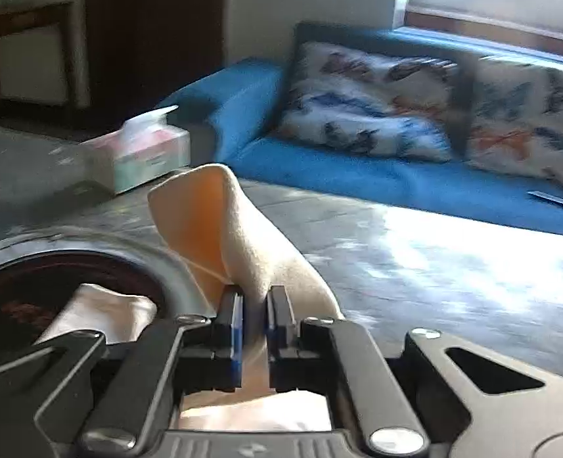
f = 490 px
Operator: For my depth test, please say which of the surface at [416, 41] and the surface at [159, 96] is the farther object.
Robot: the surface at [159, 96]
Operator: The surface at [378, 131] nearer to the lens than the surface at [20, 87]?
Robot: yes
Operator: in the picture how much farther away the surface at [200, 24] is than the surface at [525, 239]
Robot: 5.8 ft
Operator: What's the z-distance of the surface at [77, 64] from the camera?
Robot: 8.3 ft
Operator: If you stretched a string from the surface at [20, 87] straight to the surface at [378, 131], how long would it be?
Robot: 7.6 ft
